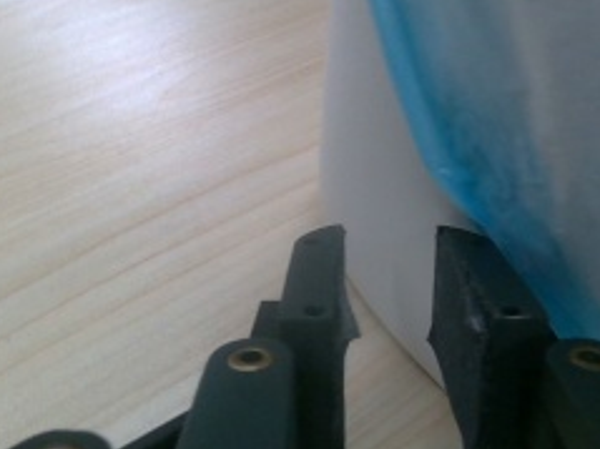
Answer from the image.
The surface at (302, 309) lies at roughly 3.2 in from the camera.
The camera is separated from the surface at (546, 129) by 3.1 in.
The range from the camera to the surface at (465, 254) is 3.6 in.
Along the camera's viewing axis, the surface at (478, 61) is 3.2 in out.
